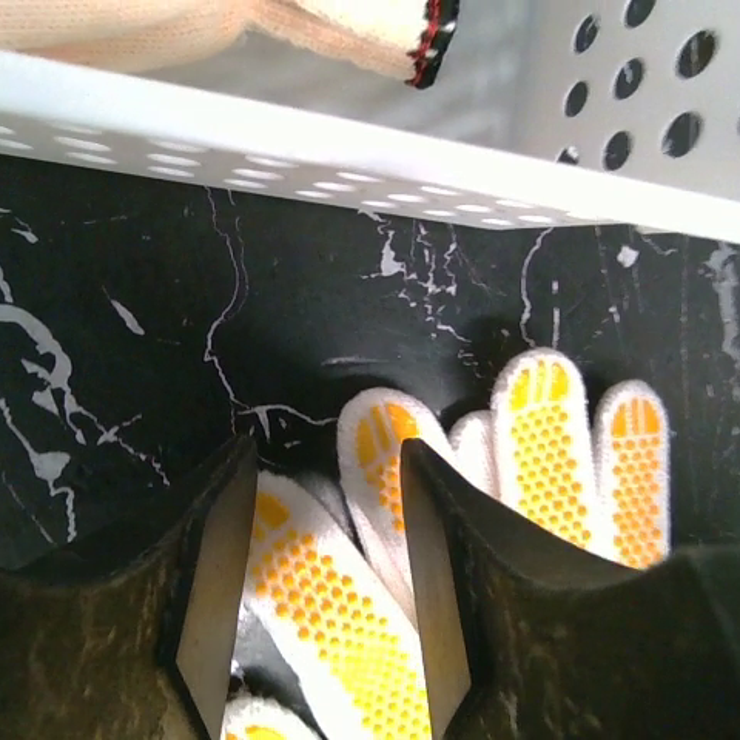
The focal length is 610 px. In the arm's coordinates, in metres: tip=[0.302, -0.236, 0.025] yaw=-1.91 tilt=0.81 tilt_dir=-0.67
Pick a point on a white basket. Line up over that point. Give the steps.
White basket: pixel (313, 130)
Spot straight below the gripper: (314, 441)
Offset right in the image: about -0.026 m
Offset up in the image: about 0.055 m
Image right, in the arm's axes = (cos(yaw), sin(yaw)) = (cos(-1.91), sin(-1.91)) = (-0.333, -0.943)
Image up, in the arm's axes = (-sin(yaw), cos(yaw)) = (0.943, -0.333)
Move = offset right * image right + offset up * image up = -0.026 * (-0.333, -0.943) + 0.055 * (0.943, -0.333) = (0.061, 0.006) m
Goal = tip + move = (0.302, -0.236) + (0.061, 0.006) = (0.363, -0.230) m
Length of the move = sqrt(0.061^2 + 0.006^2) = 0.061 m
Lined up to begin with (within 0.02 m)? 0.061 >= 0.02, so no
